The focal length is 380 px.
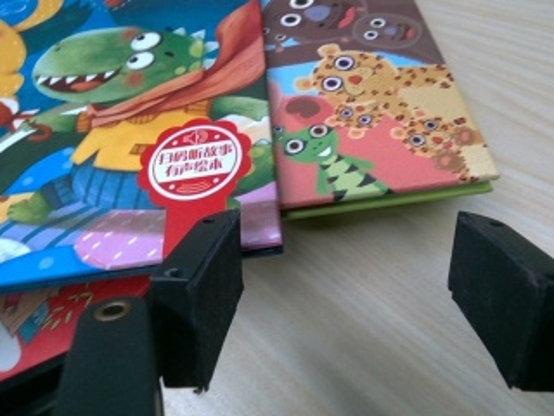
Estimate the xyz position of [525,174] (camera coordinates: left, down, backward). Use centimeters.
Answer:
(-10.1, -1.4, -14.4)

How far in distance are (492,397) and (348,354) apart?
0.143 feet

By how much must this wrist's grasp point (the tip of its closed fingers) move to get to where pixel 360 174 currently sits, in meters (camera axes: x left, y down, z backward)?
(-0.009, -0.020, -0.009)

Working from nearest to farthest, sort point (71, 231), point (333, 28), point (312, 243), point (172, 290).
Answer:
point (172, 290)
point (71, 231)
point (312, 243)
point (333, 28)

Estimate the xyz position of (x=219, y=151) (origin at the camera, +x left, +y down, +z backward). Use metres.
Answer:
(0.019, -0.019, -0.127)

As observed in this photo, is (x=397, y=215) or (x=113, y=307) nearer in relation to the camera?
(x=113, y=307)

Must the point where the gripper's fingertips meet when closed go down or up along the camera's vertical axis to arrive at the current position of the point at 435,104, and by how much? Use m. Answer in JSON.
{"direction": "up", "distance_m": 0.046}

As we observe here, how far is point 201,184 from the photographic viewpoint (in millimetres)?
121

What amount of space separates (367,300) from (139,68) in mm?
126

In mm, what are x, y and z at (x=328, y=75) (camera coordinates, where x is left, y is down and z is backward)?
(-21, -53, -149)

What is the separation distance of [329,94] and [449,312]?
89 mm

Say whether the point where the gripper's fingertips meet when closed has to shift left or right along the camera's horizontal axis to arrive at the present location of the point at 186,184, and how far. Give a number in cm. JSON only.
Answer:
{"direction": "left", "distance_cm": 4.7}

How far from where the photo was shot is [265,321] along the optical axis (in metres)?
0.130

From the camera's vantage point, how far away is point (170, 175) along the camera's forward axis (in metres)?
0.125

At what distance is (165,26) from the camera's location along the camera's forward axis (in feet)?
0.551

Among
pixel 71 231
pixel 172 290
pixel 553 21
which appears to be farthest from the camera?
pixel 553 21

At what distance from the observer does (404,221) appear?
141 mm

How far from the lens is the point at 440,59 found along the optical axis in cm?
14.6

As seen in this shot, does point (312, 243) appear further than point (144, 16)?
No

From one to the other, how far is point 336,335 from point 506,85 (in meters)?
0.144

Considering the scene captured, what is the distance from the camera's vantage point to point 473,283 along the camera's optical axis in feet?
0.276

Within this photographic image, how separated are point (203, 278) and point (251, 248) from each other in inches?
0.92

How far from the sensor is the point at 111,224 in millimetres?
118

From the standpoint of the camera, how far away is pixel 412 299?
12.4 cm

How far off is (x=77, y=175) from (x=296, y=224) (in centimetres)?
7.8

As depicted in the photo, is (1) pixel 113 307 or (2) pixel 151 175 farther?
(2) pixel 151 175

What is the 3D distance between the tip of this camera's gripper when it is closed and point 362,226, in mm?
35
